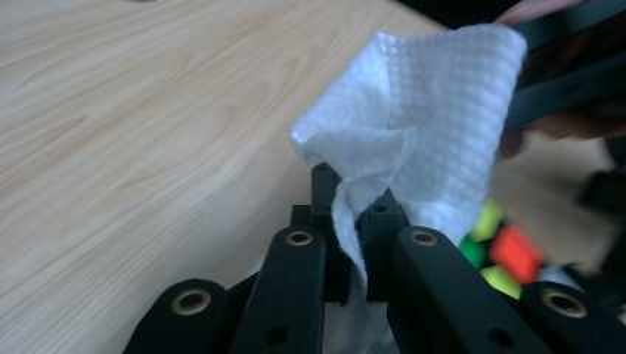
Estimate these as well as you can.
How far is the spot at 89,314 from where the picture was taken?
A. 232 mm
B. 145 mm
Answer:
B. 145 mm
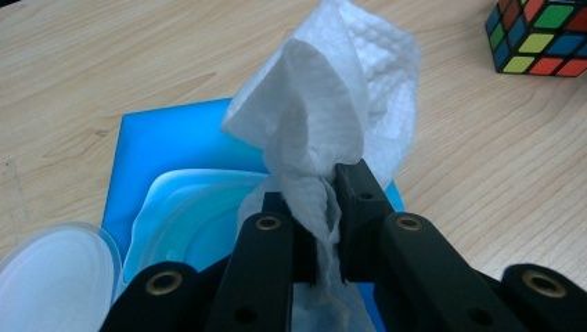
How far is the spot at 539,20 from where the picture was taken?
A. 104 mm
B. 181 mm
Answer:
B. 181 mm
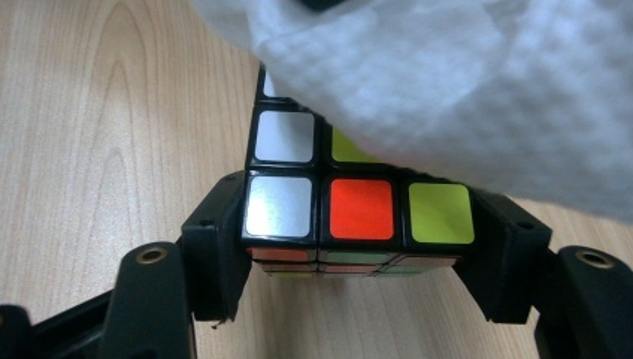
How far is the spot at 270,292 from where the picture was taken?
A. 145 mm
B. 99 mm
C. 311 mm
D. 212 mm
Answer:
A. 145 mm
